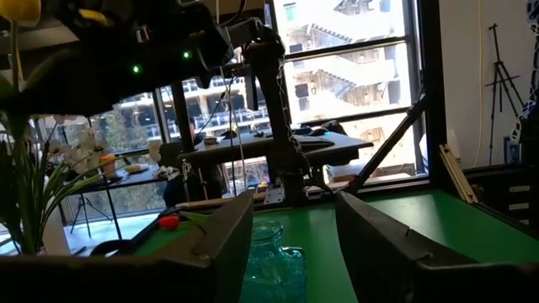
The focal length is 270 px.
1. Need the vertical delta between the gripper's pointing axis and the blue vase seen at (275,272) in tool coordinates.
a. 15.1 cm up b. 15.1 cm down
b. 15.1 cm down
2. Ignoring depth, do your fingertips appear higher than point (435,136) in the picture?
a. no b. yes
a. no
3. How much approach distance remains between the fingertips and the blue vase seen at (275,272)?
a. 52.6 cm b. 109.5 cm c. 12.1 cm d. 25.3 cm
c. 12.1 cm
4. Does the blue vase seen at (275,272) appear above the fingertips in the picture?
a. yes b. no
b. no
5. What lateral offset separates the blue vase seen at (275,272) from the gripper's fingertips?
0.7 cm to the left
